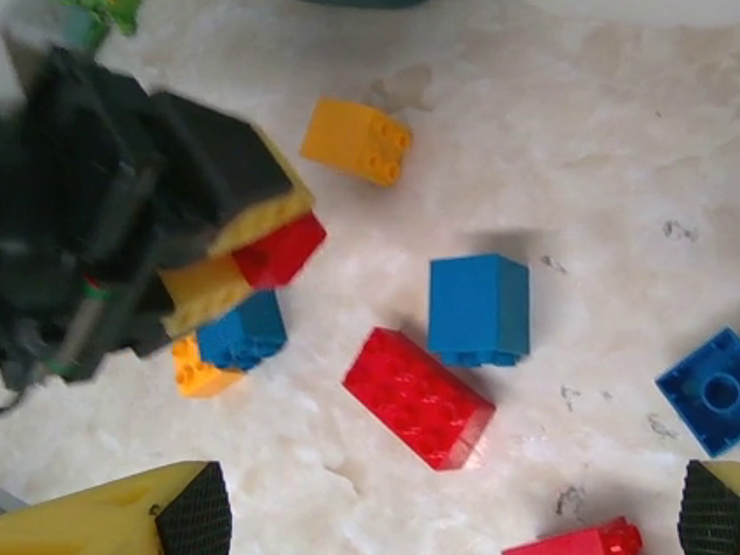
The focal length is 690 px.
To pass between the red block at 417,395 and the flat blue square without going around either, which side of the red block at 417,395 should the fingers skim past, left or right?
Answer: Right.
Panning which way, right or left, would bring the flat blue square through the centre of the view before it exits?
Answer: Right.
